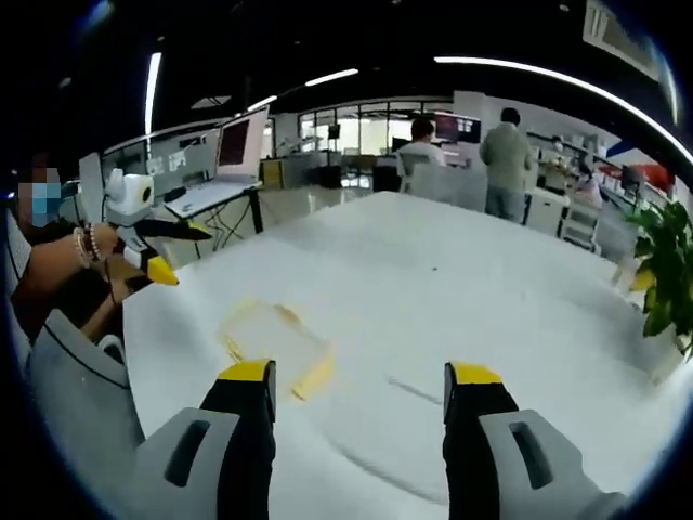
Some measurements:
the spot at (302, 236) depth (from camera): 63.6 centimeters
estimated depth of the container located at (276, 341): 30.5 centimeters
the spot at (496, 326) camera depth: 32.2 centimeters
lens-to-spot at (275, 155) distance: 531.4 centimeters
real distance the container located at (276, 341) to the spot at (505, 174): 247.5 centimeters
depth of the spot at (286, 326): 33.3 centimeters
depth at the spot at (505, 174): 185.4 centimeters
